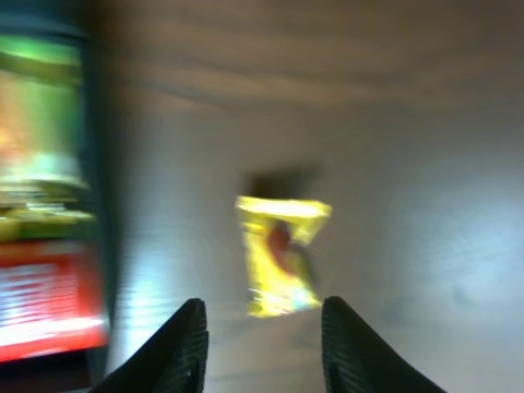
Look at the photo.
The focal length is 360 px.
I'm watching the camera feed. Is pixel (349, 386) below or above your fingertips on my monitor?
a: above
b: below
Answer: b
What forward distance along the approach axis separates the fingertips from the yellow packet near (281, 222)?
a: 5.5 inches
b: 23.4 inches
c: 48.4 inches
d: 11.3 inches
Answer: a
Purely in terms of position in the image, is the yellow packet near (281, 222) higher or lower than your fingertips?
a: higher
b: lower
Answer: a
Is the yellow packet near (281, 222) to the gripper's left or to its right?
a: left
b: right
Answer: b
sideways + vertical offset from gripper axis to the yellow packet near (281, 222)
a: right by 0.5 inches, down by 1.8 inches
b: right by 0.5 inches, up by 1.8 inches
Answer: a
